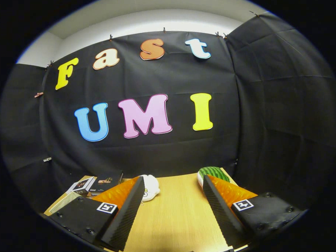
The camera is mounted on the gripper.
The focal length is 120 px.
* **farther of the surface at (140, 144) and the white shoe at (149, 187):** the surface at (140, 144)
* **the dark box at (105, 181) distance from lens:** 0.573 m
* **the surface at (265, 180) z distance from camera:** 0.639 m
